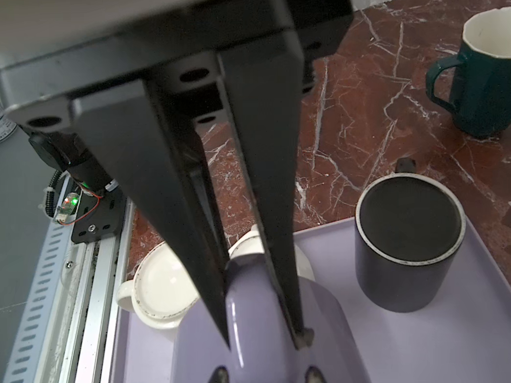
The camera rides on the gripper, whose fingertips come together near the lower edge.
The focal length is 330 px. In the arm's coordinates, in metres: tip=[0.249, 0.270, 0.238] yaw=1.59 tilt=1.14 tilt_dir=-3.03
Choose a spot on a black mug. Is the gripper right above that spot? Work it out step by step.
Black mug: pixel (409, 241)
Where the gripper would land: (265, 378)
Offset right in the image ≈ 0.084 m
Offset up in the image ≈ 0.106 m
Image right, in the arm's axes = (cos(yaw), sin(yaw)) = (cos(1.59), sin(1.59)) = (-0.019, 1.000)
Image up, in the arm's axes = (-sin(yaw), cos(yaw)) = (-1.000, -0.019)
Move = offset right × image right + offset up × image up = 0.084 × (-0.019, 1.000) + 0.106 × (-1.000, -0.019) = (-0.108, 0.082) m
Goal = tip + move = (0.249, 0.270) + (-0.108, 0.082) = (0.141, 0.352) m
Distance to move = √((-0.108)² + 0.082²) = 0.136 m
Lined up (within 0.02 m)? 0.136 ≥ 0.02, so no
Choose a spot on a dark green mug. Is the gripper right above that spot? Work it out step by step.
Dark green mug: pixel (504, 79)
Where the gripper would land: (265, 378)
Offset right in the image ≈ 0.218 m
Offset up in the image ≈ 0.268 m
Image right, in the arm's axes = (cos(yaw), sin(yaw)) = (cos(1.59), sin(1.59)) = (-0.019, 1.000)
Image up, in the arm's axes = (-sin(yaw), cos(yaw)) = (-1.000, -0.019)
Move = offset right × image right + offset up × image up = 0.218 × (-0.019, 1.000) + 0.268 × (-1.000, -0.019) = (-0.272, 0.213) m
Goal = tip + move = (0.249, 0.270) + (-0.272, 0.213) = (-0.023, 0.483) m
Distance to move = √((-0.272)² + 0.213²) = 0.345 m
Lined up (within 0.02 m)? 0.345 ≥ 0.02, so no
